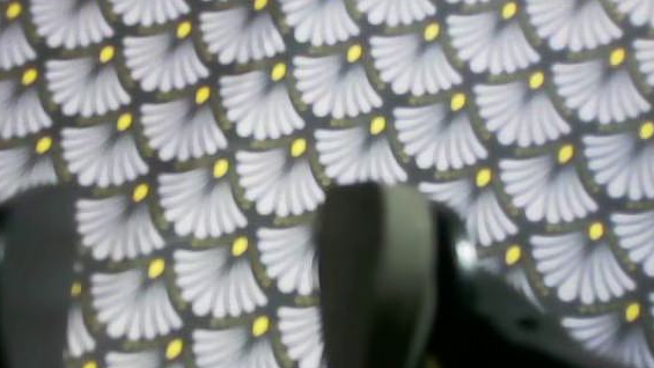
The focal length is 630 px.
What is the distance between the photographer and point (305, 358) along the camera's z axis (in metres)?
0.195

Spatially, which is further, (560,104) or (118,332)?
(560,104)

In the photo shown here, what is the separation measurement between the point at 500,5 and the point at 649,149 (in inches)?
2.71

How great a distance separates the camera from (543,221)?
0.220m

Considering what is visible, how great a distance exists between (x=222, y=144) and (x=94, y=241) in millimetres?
54

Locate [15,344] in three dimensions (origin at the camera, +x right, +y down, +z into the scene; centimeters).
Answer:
(-4.3, 2.2, 8.0)

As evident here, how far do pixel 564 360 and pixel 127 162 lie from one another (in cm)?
16.2

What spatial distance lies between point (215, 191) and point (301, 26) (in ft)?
0.216

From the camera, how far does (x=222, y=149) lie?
0.691 feet

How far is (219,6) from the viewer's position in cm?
22.6

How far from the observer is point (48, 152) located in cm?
20.1

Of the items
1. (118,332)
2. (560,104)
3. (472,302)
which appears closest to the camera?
(472,302)

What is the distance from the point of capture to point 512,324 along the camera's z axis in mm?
82

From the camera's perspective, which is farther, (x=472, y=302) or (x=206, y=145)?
(x=206, y=145)

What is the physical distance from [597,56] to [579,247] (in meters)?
0.067

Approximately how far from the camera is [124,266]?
0.194m

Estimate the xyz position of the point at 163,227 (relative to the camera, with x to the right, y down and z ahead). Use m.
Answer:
(-0.053, 0.014, 0.200)

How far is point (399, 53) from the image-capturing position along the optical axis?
0.758 feet

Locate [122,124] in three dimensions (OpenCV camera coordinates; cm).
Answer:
(-6.9, -2.0, 20.8)

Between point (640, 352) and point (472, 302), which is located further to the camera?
point (640, 352)

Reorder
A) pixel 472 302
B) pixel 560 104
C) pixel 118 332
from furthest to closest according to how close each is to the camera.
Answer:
pixel 560 104
pixel 118 332
pixel 472 302

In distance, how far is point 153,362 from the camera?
7.34 inches

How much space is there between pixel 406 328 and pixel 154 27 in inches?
6.67
